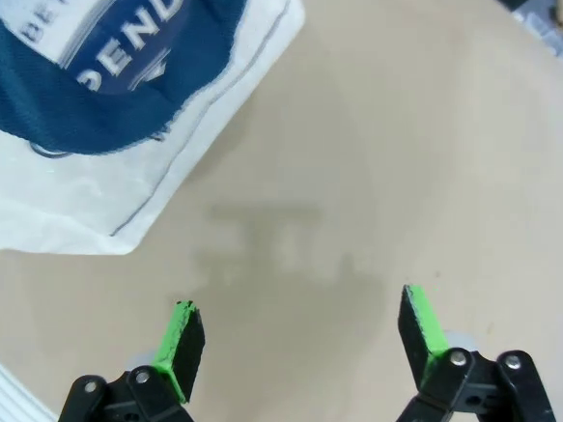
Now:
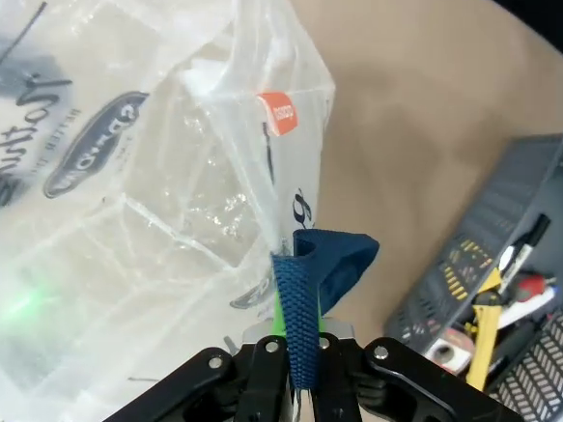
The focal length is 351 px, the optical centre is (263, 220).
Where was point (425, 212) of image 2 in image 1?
[412, 170]
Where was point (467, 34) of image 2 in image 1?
out of view
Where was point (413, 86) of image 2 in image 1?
[396, 24]
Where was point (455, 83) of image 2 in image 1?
[441, 33]
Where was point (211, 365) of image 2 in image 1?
on the gripper
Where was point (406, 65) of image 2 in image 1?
[388, 4]
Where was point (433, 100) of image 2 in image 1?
[418, 43]
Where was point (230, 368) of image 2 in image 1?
on the gripper
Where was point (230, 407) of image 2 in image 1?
on the gripper
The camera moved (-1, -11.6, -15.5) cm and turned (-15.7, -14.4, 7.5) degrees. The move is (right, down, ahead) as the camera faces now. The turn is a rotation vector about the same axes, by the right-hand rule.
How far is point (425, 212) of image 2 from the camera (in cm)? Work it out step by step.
Same point in image 1: (412, 170)
Lens distortion: too large to triangulate
Depth ~ 35.9 cm
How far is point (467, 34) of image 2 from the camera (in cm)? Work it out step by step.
Same point in image 1: out of view, so can't triangulate
Depth ~ 30.0 cm
